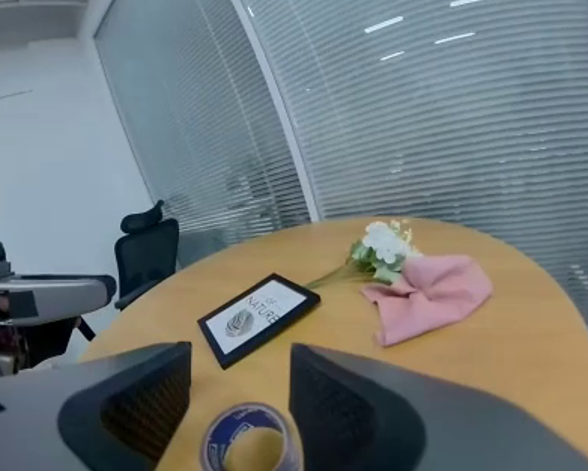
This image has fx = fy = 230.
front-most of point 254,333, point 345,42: Point 254,333.
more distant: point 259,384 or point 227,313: Point 227,313.
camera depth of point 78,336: 0.96 m.
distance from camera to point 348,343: 0.31 m.
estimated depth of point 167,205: 1.26 m.
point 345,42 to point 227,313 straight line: 0.80 m.
